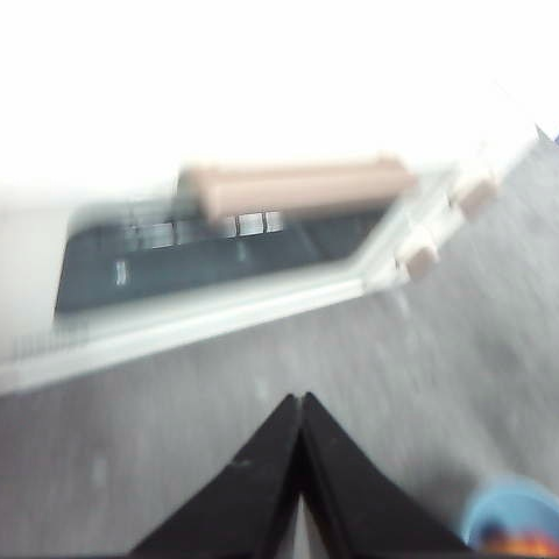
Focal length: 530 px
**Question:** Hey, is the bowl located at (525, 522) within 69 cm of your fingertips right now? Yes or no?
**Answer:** Yes

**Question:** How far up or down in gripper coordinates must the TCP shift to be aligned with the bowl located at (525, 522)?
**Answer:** 23.3 cm down

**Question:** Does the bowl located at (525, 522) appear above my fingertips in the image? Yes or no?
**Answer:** No

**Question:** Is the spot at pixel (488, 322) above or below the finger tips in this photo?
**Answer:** Above

